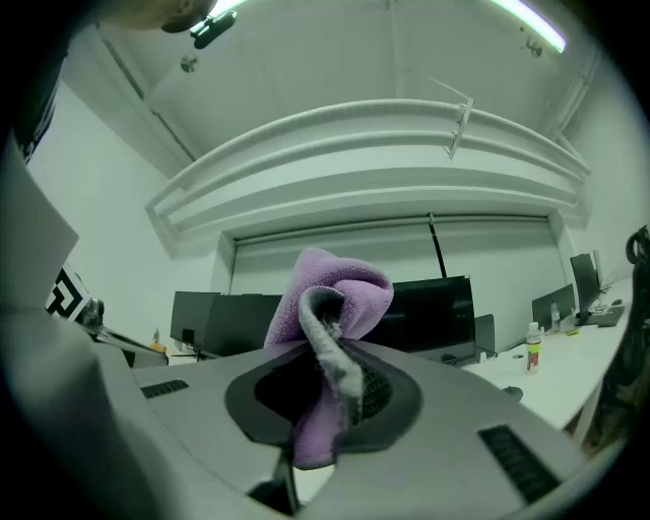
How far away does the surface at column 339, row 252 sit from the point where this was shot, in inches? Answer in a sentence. It's roughly 46.5in from the lens.
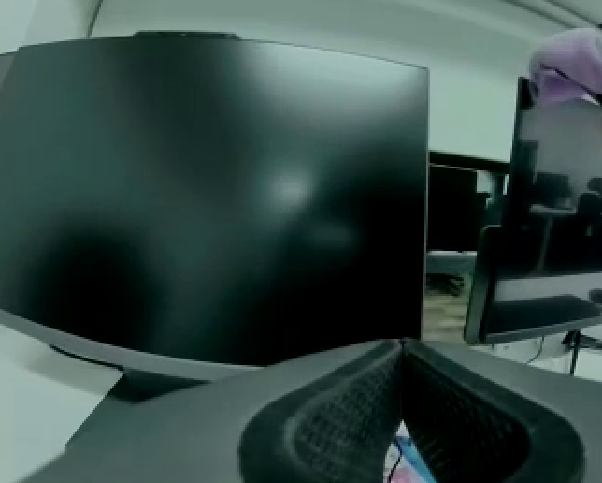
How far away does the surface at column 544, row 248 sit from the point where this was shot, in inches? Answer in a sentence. It's roughly 11.5in from the lens.
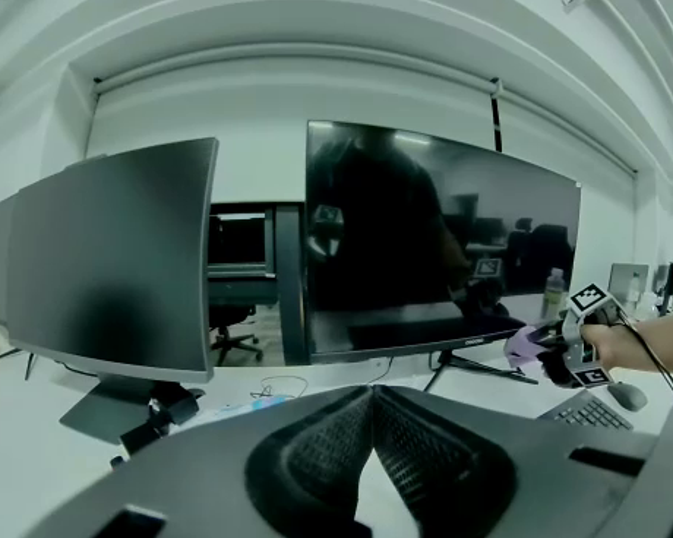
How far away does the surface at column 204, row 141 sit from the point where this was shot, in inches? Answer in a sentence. It's roughly 10.7in from the lens.
